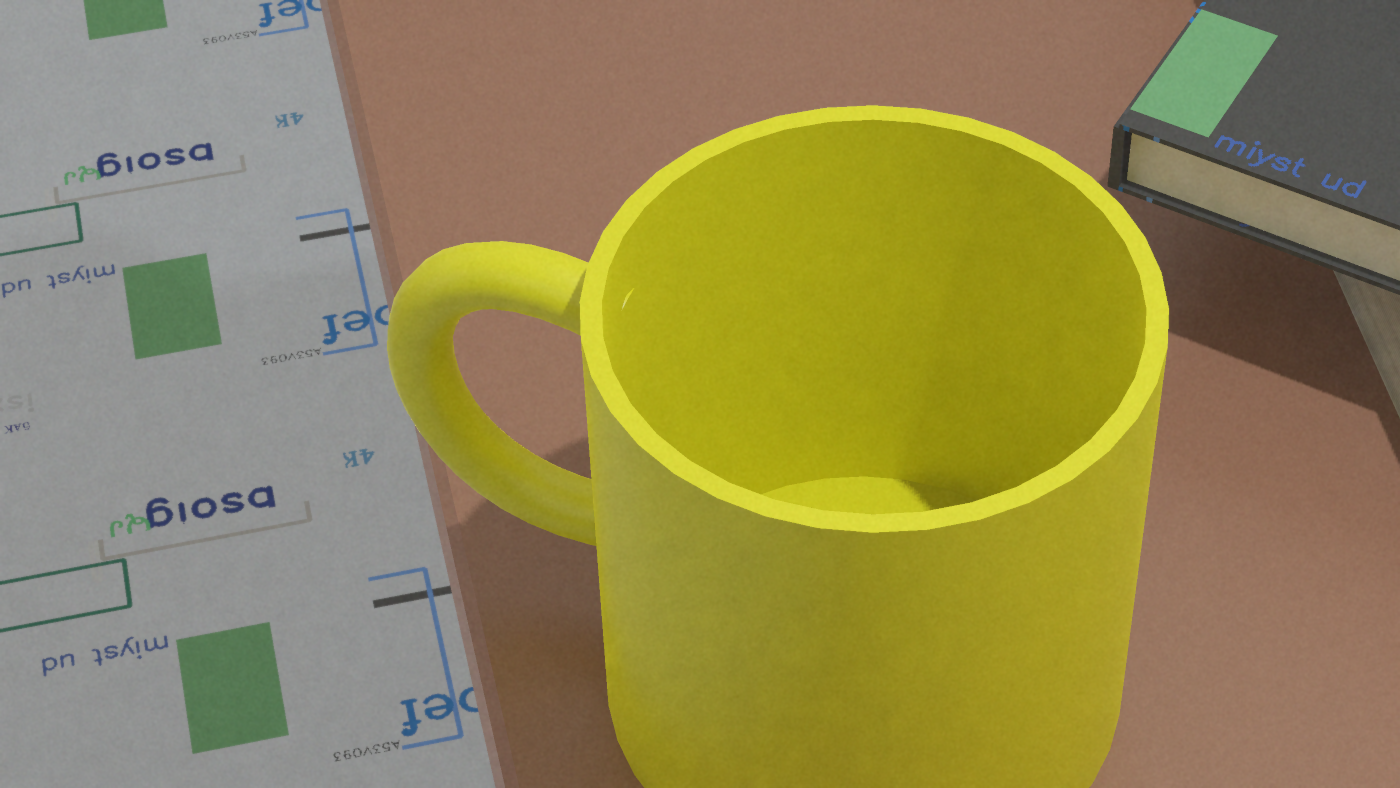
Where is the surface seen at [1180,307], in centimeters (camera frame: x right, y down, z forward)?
(8.2, -1.5, 53.0)

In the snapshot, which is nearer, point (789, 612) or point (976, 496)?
point (789, 612)

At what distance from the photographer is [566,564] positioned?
0.495m

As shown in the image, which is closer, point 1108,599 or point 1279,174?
point 1108,599

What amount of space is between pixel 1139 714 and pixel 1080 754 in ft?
0.079

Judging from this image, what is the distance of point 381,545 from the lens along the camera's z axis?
1619mm

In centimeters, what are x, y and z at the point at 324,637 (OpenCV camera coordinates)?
(-19.2, 12.4, 157.9)

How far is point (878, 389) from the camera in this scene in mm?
485

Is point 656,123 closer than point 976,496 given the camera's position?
No

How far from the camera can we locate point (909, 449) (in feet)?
1.623

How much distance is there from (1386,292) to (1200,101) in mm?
45

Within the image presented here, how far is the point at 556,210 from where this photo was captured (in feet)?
1.803

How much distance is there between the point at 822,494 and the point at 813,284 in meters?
0.046

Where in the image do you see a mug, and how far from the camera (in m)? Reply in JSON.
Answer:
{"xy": [839, 388], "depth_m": 0.485}

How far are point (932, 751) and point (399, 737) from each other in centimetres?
112.9

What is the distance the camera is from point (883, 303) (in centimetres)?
47.1

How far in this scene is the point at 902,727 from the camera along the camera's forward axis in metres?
0.423

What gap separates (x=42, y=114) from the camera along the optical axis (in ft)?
6.064
